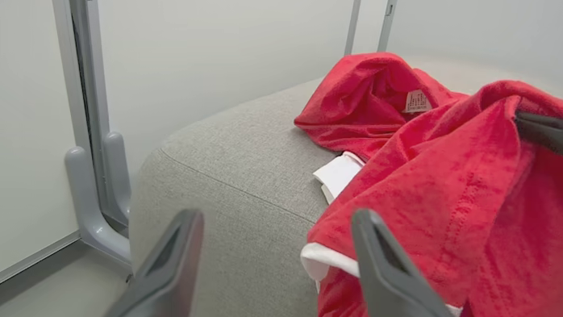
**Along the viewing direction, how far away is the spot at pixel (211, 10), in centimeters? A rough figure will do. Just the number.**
86

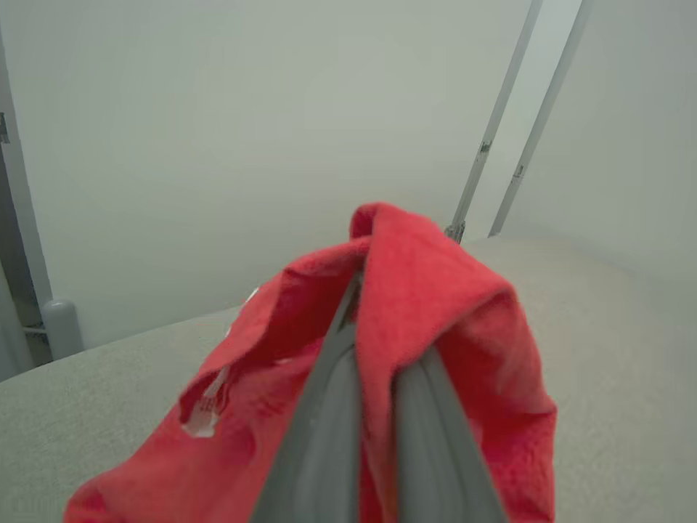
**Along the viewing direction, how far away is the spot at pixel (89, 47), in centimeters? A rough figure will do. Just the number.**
40

